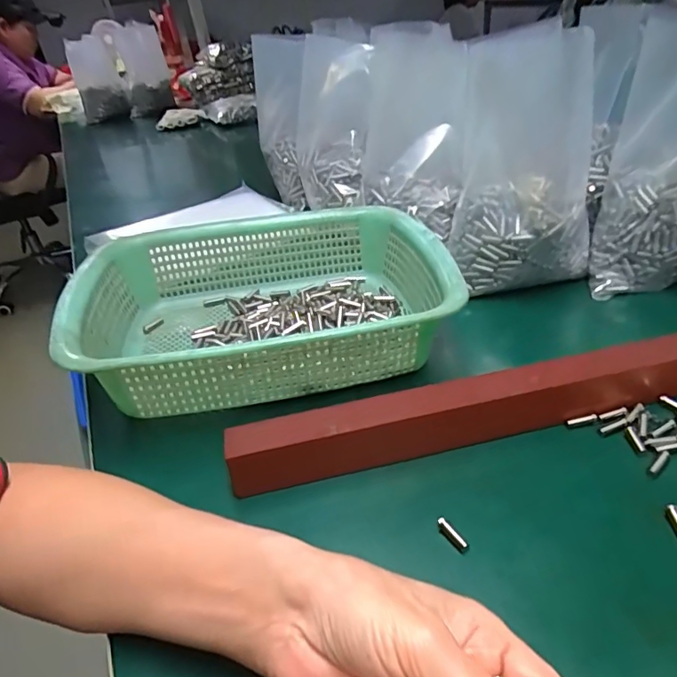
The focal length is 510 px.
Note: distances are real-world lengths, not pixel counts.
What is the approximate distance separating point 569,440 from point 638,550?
0.268 feet

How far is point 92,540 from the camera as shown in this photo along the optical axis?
24.2 cm

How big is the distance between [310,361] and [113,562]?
0.173m

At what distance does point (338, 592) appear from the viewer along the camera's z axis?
0.192m

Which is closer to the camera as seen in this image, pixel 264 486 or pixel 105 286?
pixel 264 486

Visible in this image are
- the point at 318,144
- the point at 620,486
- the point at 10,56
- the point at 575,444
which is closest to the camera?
the point at 620,486

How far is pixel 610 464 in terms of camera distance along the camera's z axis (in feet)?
1.027

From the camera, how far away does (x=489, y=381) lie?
33.1 cm

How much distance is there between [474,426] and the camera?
331 mm

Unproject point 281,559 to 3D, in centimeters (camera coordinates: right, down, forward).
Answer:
(-2.4, 9.2, 21.0)

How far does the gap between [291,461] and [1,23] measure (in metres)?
2.081

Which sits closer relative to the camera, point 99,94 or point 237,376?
point 237,376

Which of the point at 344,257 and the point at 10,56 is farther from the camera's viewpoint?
the point at 10,56

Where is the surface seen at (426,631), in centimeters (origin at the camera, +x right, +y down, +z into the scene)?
(3.1, 10.3, 17.7)

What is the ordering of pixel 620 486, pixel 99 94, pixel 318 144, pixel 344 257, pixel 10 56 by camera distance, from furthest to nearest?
pixel 10 56, pixel 99 94, pixel 318 144, pixel 344 257, pixel 620 486

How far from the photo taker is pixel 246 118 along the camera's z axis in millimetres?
1285

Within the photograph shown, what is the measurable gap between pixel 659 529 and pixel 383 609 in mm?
184

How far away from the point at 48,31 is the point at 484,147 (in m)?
1.838

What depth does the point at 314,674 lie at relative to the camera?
0.623 ft

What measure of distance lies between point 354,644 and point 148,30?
185.9cm

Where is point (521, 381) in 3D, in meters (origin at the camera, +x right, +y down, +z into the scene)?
(0.120, 0.028, 0.327)

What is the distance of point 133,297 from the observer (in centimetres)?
48.4

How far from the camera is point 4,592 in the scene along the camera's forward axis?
0.264 meters
